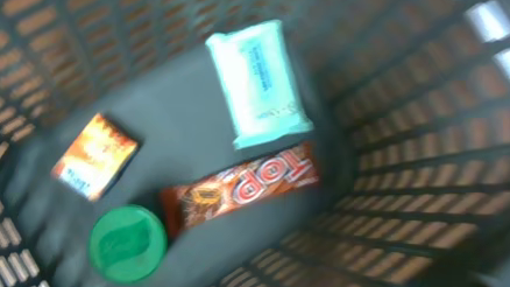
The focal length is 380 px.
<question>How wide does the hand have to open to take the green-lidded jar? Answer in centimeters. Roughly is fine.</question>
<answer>6 cm</answer>
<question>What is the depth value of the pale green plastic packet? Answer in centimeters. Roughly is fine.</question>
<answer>The camera is 41 cm from the pale green plastic packet.</answer>
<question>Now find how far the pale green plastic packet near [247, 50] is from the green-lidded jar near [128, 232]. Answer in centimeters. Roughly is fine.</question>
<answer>About 24 cm apart.</answer>
